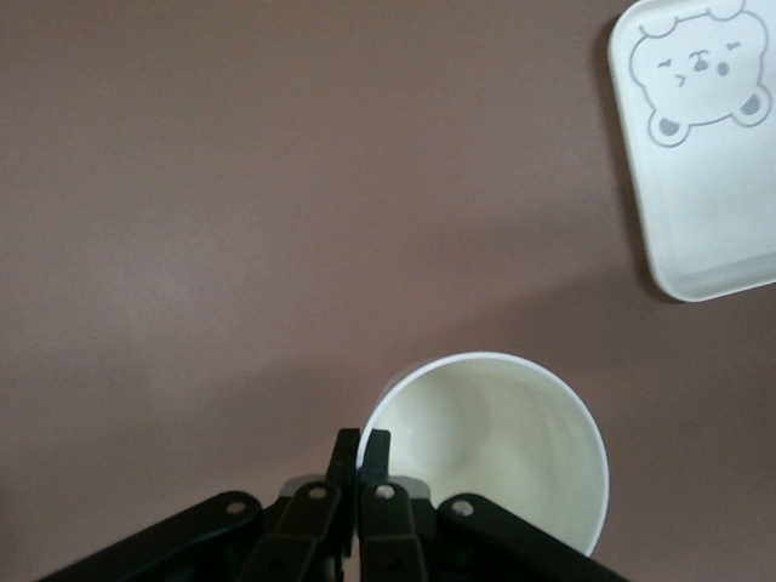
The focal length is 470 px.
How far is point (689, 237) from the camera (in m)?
0.353
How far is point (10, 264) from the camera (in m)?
0.348
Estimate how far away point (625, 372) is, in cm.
36.5
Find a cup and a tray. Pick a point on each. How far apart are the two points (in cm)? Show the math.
Cup: at (509, 449), depth ≈ 20.5 cm
Tray: at (703, 206), depth ≈ 35.1 cm
Gap across the image ≈ 22.8 cm
Depth gap = 35.1 - 20.5 = 14.6 cm
Straight-line distance = sqrt(gap across the image^2 + depth gap^2) = sqrt(22.8^2 + 14.6^2) = 27.1 cm
